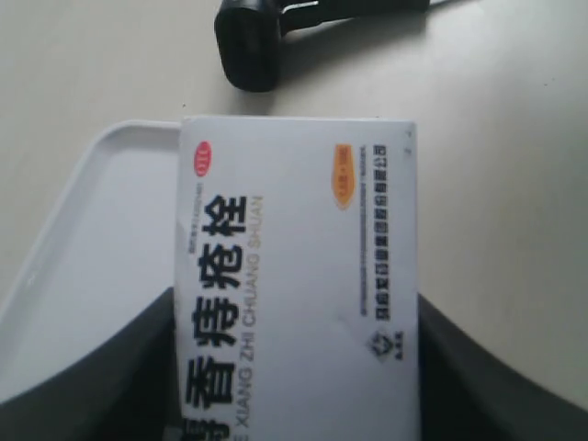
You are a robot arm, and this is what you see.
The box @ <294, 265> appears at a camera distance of 4in.
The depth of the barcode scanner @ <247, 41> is 12in.
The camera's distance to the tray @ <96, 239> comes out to 12in.
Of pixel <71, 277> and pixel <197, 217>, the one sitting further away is pixel <71, 277>.
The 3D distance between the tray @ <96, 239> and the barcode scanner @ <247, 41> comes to 6in.
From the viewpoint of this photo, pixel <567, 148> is 10in away.
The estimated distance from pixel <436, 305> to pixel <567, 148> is 5in.
